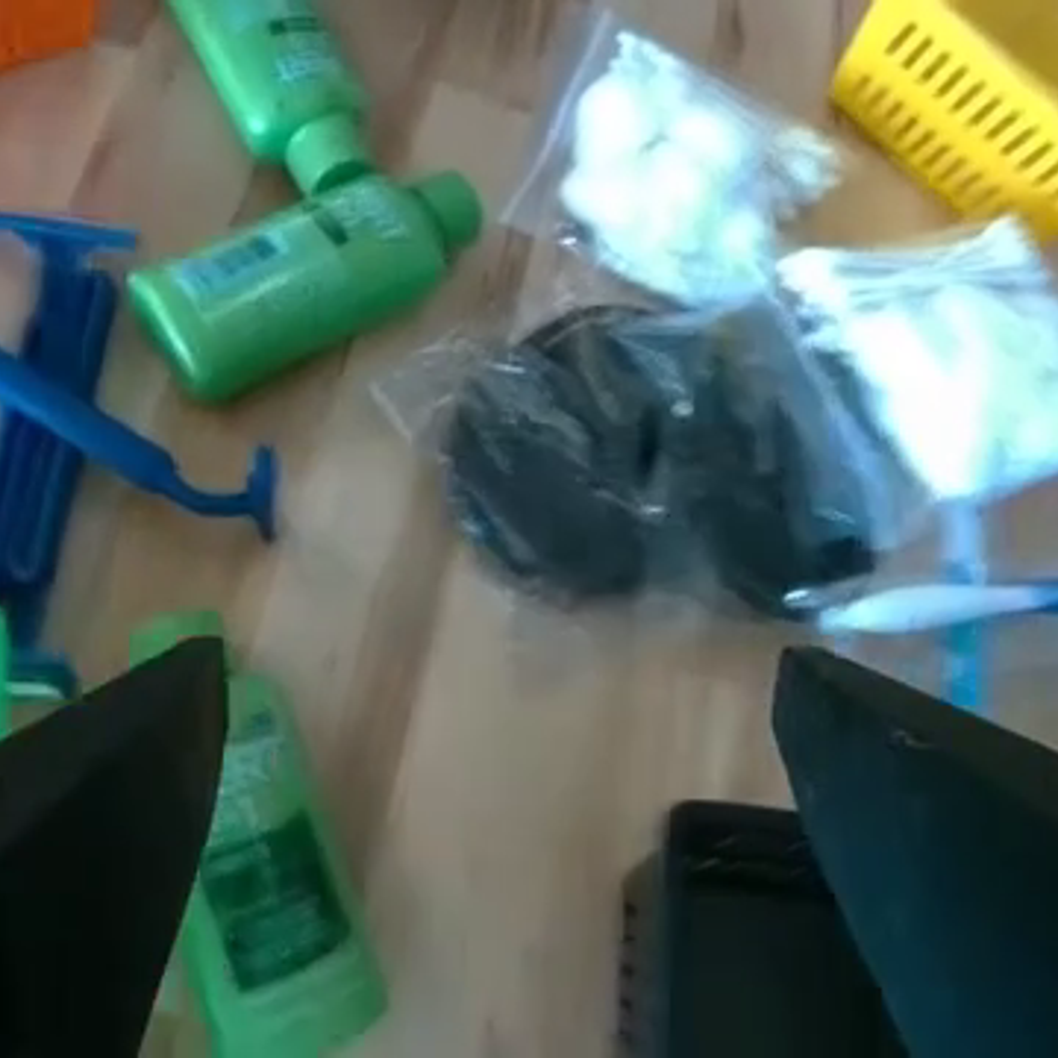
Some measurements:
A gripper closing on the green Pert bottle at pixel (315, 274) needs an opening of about 3.8cm.
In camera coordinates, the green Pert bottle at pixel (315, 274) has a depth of 25.1cm.
